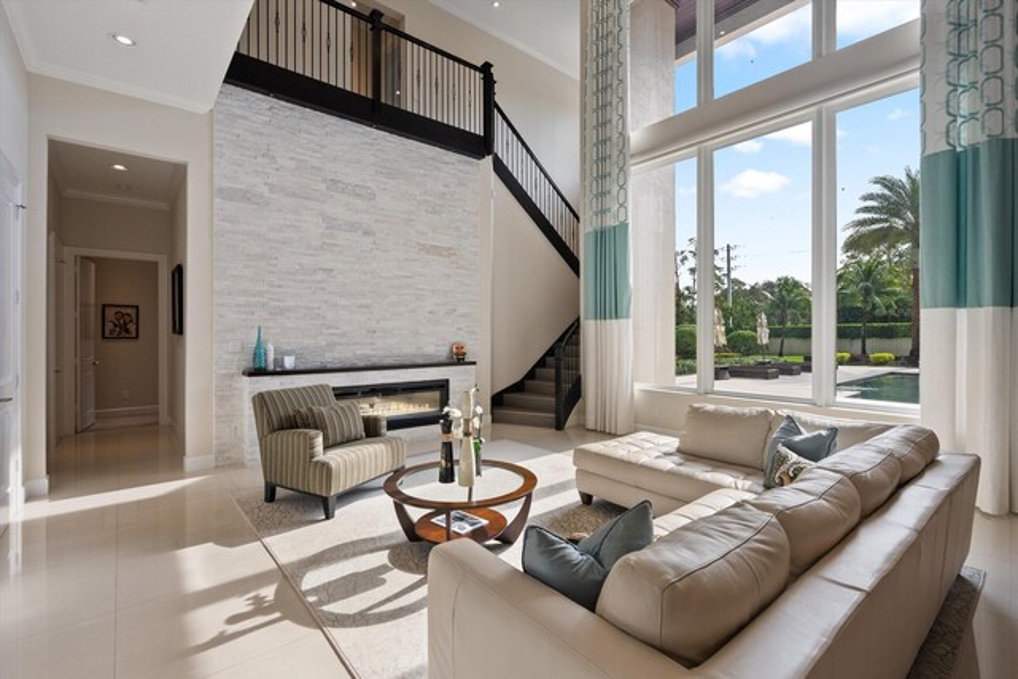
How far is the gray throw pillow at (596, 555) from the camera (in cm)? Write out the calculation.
Endpoints: (523, 540), (653, 540)
True size ≈ 34.4 cm
Size in pixels = 653 - 523 = 130 px
Focal length ≈ 490 px
Distance = focal length * true size / size in pixels = 490 * 34.4 / 130 = 129.7 cm
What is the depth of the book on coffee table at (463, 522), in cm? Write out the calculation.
Endpoints: (431, 520), (487, 523)
True size ≈ 34.6 cm
Size in pixels = sqrt((487 - 431)^2 + (523 - 520)^2) = 56 px
Distance = focal length * true size / size in pixels = 490 * 34.6 / 56 = 302.8 cm
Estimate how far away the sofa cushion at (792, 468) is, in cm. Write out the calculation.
Endpoints: (787, 448), (766, 486)
True size ≈ 23.1 cm
Size in pixels = sqrt((787 - 766)^2 + (486 - 448)^2) = 43 px
Distance = focal length * true size / size in pixels = 490 * 23.1 / 43 = 263.2 cm
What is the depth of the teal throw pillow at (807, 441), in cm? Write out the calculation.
Endpoints: (768, 442), (836, 441)
True size ≈ 36.6 cm
Size in pixels = sqrt((836 - 768)^2 + (442 - 441)^2) = 68 px
Distance = focal length * true size / size in pixels = 490 * 36.6 / 68 = 263.7 cm
